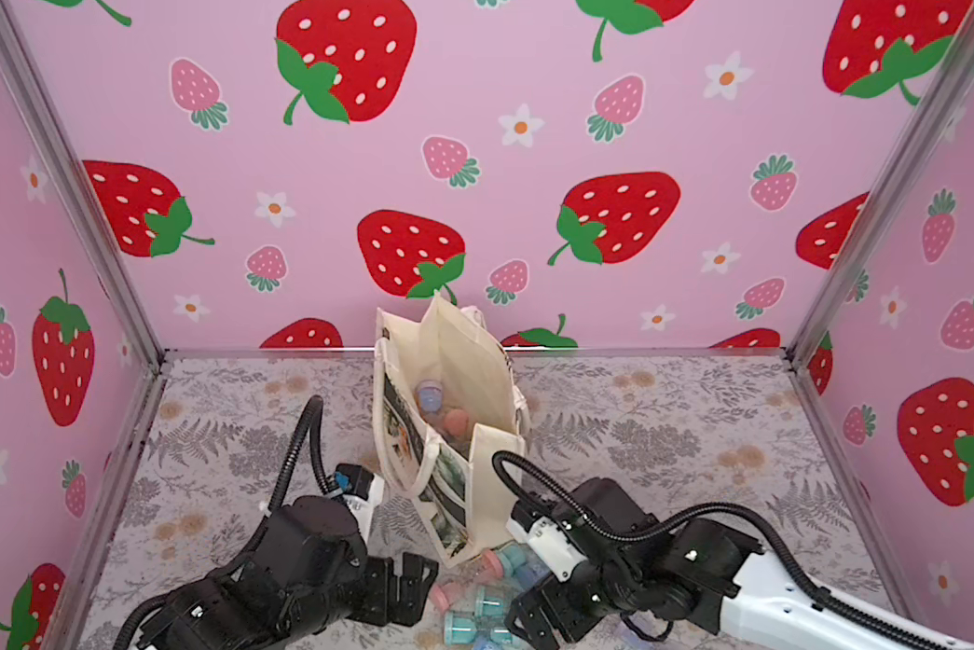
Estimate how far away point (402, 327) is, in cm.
92.7
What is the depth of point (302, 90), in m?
0.916
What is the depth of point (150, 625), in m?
0.493
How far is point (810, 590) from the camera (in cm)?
50.1
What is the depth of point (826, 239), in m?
1.103
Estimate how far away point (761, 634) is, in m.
0.510
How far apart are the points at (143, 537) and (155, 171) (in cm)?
53.9
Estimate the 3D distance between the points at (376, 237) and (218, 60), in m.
0.329
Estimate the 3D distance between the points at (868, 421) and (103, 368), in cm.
122.6
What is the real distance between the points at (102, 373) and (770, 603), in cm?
99.9
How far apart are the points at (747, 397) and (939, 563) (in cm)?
37.3
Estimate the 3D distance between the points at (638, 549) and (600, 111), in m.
0.640
